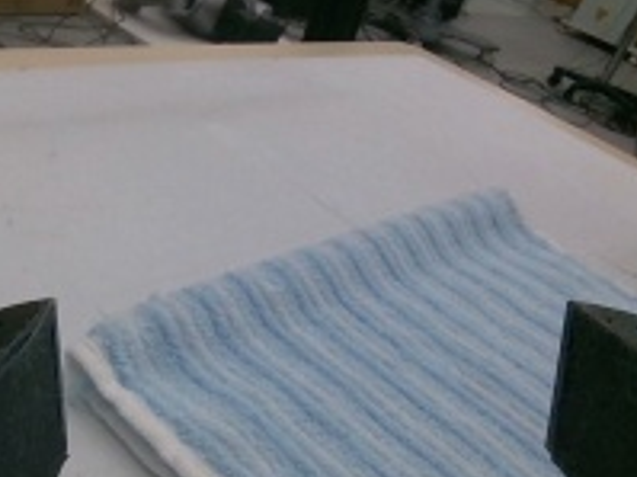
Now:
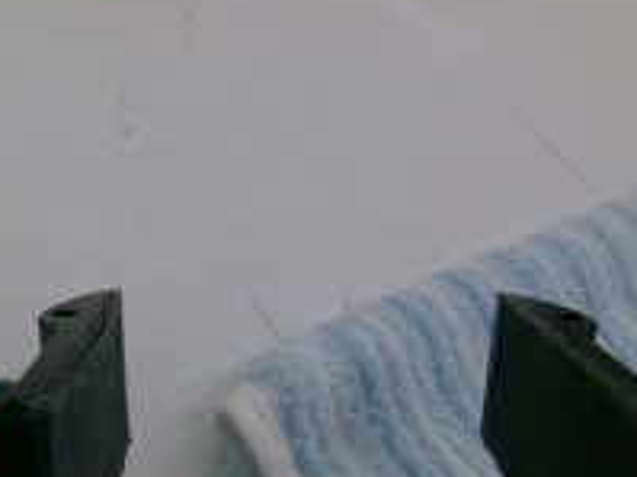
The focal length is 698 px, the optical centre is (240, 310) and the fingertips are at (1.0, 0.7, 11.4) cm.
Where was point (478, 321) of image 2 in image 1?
[243, 297]
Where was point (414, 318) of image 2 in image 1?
[197, 296]
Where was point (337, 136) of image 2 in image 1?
[162, 211]
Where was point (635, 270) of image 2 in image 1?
[368, 266]
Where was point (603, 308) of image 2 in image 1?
[343, 289]
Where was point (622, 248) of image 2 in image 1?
[356, 253]
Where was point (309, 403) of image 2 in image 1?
[124, 344]
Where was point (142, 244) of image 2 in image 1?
[22, 284]
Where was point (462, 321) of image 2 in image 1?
[230, 296]
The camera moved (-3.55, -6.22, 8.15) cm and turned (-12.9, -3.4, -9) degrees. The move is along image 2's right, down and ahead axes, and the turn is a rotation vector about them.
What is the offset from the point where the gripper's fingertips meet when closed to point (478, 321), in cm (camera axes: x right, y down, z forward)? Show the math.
Match in image 1: (243, 297)
Lens distortion: small
Corrected for the turn = (243, 297) rotated by (12.9, 3.4, 9) degrees = (300, 141)
Disparity in y = 141 - 321 = -180 px
Pixels from centre = 141 - 310 = -169 px
Depth = (focal length × move down - pixels from centre × move ahead) / disparity = (698 × (-6.22) - (-169) × 8.15) / (-180) = (-4341.56 - (-1377.35)) / (-180) = -2964.21 / (-180) = 16.5 cm
Right of the camera = (x - centre x) × depth / focal length = (478 - 240) × 16.5 / 698 = 5.6 cm
Down from the camera = (y - centre y) × depth / focal length = (321 - 310) × 16.5 / 698 = 0.3 cm
From the fingertips = (right, down, depth) - fingertips = (5.6, 0.3, 16.5) - (1.0, 0.7, 11.4) = (4.6, -0.4, 5.1) cm
Between the fingers? no
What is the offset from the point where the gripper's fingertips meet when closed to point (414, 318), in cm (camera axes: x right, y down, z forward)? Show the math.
Match in image 1: (197, 296)
Lens distortion: small
Corrected for the turn = (197, 296) rotated by (12.9, 3.4, 9) degrees = (253, 133)
Disparity in y = 133 - 318 = -185 px
Pixels from centre = 133 - 310 = -177 px
Depth = (focal length × move down - pixels from centre × move ahead) / disparity = (698 × (-6.22) - (-177) × 8.15) / (-185) = (-4341.56 - (-1442.55)) / (-185) = -2899.01 / (-185) = 15.7 cm
Right of the camera = (x - centre x) × depth / focal length = (414 - 240) × 15.7 / 698 = 3.9 cm
Down from the camera = (y - centre y) × depth / focal length = (318 - 310) × 15.7 / 698 = 0.2 cm
From the fingertips = (right, down, depth) - fingertips = (3.9, 0.2, 15.7) - (1.0, 0.7, 11.4) = (2.9, -0.5, 4.3) cm
Between the fingers? no
